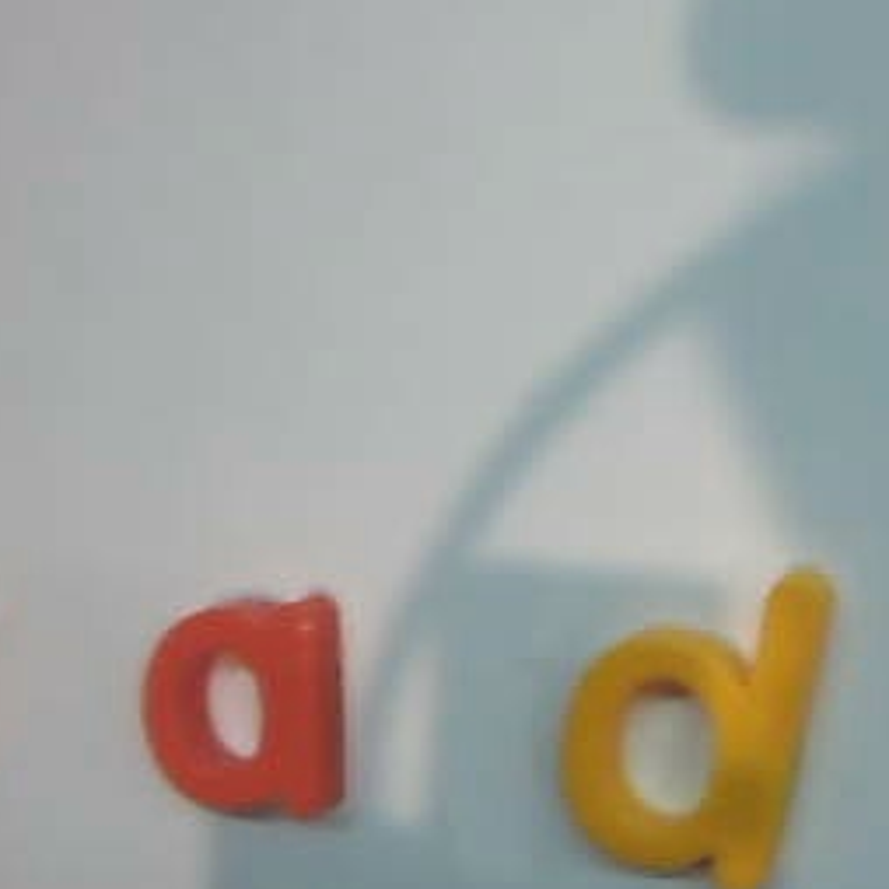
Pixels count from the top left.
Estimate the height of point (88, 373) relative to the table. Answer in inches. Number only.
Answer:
0.0
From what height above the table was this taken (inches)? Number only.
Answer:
5.7
